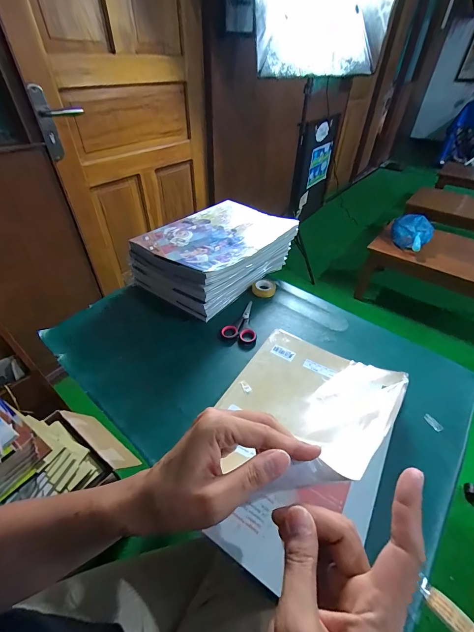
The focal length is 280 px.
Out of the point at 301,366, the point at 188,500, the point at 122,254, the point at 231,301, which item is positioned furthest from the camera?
the point at 122,254

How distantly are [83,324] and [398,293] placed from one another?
1.656 m

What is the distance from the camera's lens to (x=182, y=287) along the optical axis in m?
0.507

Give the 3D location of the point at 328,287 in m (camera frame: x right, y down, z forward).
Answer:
(0.593, -0.183, 1.819)

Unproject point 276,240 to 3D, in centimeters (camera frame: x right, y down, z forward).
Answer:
(8.0, -15.4, 57.0)

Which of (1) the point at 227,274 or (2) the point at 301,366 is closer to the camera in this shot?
(2) the point at 301,366

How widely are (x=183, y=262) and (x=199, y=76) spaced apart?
1212 mm

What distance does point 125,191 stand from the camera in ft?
3.988

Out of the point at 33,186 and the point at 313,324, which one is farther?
the point at 33,186

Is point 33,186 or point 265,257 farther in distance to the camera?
point 33,186

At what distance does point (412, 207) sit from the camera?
1.878 m

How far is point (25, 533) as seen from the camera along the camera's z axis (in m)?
0.228

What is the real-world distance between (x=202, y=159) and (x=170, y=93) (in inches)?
12.70

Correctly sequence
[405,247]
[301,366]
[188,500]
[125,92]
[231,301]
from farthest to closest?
1. [405,247]
2. [125,92]
3. [231,301]
4. [301,366]
5. [188,500]

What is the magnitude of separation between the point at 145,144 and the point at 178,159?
17.6 centimetres

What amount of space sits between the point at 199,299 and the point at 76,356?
219 millimetres

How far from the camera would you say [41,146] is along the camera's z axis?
84.1cm

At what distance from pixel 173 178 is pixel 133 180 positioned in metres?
0.201

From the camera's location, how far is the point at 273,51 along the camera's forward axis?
1.129m

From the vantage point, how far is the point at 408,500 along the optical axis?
0.171 m

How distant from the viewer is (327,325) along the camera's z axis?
1.672ft

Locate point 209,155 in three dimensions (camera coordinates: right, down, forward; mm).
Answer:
(-143, -844, 1474)

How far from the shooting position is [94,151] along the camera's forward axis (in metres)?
1.033
